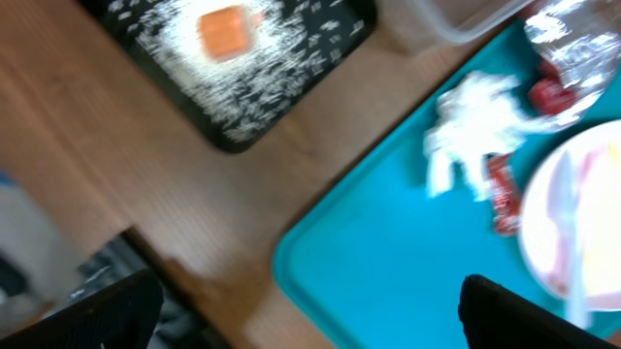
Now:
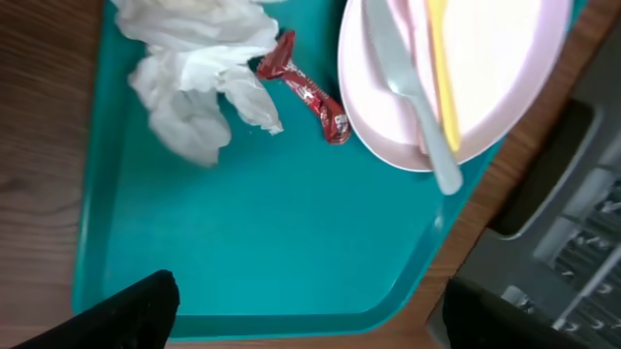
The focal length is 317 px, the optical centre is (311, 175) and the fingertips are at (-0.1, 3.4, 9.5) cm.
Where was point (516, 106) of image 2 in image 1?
out of view
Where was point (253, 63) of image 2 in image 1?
[489, 156]
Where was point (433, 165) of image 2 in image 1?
[569, 299]
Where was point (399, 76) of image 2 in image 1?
[565, 214]
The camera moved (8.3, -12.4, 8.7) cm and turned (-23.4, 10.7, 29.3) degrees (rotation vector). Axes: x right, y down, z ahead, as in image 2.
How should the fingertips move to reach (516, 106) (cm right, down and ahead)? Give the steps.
Match in image 1: out of view, so can't triangulate
Depth ≈ 26.2 cm
Right of the camera ≈ 17.2 cm
Down from the camera ≈ -5.8 cm
From the fingertips = (right, down, depth) - fingertips = (17.2, -5.8, 26.2) - (-0.1, 3.4, 9.5) = (17.3, -9.2, 16.7) cm
Between the fingers? no
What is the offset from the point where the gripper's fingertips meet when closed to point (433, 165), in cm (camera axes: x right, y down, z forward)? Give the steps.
Match in image 1: (569, 299)
Lens distortion: small
Corrected for the turn = (569, 299) rotated by (23.4, -10.7, -29.3) degrees = (478, 52)
Disparity in y = 52 - 165 = -113 px
Pixels from centre = 52 - 175 = -123 px
Depth = (focal length * move down - pixels from centre * move ahead) / disparity = (317 * (-12.4) - (-123) * 8.7) / (-113) = (-3930.8 - (-1070.1)) / (-113) = -2860.7 / (-113) = 25.3 cm
Right of the camera = (x - centre x) * depth / focal length = (433 - 311) * 25.3 / 317 = 9.7 cm
Down from the camera = (y - centre y) * depth / focal length = (165 - 175) * 25.3 / 317 = -0.8 cm
From the fingertips = (right, down, depth) - fingertips = (9.7, -0.8, 25.3) - (-0.1, 3.4, 9.5) = (9.8, -4.2, 15.8) cm
Between the fingers? no
